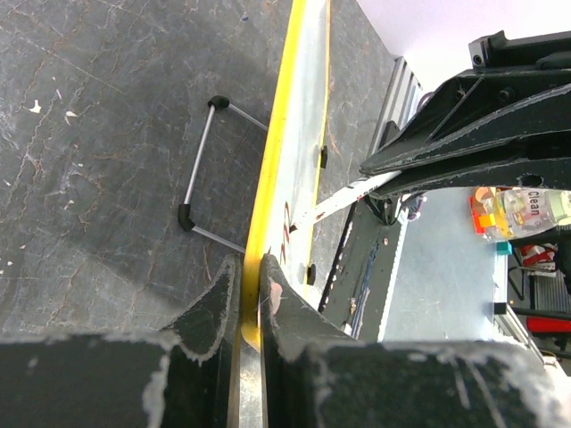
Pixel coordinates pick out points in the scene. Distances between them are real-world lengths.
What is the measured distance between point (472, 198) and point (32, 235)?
0.91 m

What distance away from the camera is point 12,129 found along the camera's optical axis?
0.26 meters

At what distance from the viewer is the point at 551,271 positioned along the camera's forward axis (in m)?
2.63

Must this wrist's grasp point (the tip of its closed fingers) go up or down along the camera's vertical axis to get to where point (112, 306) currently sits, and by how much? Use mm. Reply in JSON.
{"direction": "down", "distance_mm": 52}

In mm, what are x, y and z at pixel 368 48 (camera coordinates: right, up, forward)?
(151, 303, 718)

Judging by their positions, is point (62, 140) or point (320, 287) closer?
point (62, 140)

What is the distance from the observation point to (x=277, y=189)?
154 mm

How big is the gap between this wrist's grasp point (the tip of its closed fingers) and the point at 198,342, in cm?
7.9

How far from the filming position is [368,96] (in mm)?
673

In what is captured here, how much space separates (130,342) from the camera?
35mm

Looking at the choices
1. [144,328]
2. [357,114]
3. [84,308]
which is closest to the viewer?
[84,308]

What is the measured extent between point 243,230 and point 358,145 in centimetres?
28.9

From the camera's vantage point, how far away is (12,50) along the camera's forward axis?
0.890ft

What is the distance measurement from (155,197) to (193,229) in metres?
0.05

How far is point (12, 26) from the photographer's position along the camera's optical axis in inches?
10.82

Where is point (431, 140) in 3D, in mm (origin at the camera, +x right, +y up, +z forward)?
(79, 40, 216)

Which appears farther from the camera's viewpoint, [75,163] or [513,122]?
[75,163]

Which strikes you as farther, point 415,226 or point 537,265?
point 537,265

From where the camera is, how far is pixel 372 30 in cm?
74.3

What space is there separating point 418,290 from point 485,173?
0.48 metres

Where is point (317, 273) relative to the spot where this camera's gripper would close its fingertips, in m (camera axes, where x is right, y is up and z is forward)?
(0.051, -0.053, 0.327)

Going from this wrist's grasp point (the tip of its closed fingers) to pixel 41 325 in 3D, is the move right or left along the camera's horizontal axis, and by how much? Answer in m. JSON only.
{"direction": "left", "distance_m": 0.153}

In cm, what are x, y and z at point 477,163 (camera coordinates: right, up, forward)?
(9.8, 2.6, 20.5)

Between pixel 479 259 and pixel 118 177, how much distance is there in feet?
2.69

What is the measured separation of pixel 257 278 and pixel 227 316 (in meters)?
0.03

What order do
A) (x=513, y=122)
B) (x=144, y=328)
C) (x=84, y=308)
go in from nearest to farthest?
(x=513, y=122) < (x=84, y=308) < (x=144, y=328)

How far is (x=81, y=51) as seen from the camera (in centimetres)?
31.0
